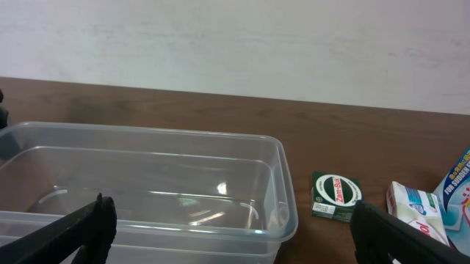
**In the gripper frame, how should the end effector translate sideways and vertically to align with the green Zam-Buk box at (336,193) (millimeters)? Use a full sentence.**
Aligning the claw with the green Zam-Buk box at (336,193) in the tool frame takes 130 millimeters to the right and 124 millimeters down.

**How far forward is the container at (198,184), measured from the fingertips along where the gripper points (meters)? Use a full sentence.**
For the fingertips to be even with the container at (198,184), the arm must advance 0.180 meters.

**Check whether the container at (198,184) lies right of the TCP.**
no

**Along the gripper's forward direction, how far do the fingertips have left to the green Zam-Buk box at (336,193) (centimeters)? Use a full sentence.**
Ignoring sideways offset, the green Zam-Buk box at (336,193) is ahead of the fingertips along the tool axis by 16.8 centimeters.

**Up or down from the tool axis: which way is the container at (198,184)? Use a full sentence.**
For pointing at the container at (198,184), the required vertical shift in the gripper's own frame is down.

